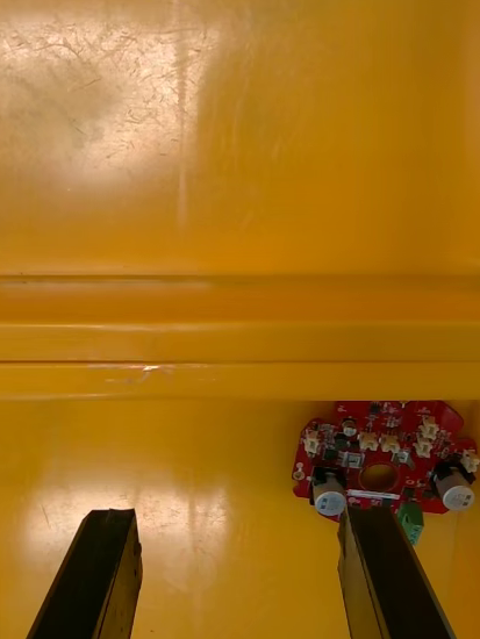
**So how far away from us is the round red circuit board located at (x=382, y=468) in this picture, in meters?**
0.242 meters.

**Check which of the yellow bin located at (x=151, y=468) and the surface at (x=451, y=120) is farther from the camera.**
The yellow bin located at (x=151, y=468).

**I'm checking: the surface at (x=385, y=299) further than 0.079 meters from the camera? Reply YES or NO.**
YES.

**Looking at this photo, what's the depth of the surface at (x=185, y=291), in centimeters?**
20.6 centimeters.

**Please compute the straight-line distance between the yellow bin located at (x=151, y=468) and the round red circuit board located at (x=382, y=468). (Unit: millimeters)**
124 millimeters.

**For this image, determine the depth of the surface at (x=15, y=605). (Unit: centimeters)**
27.6 centimeters.

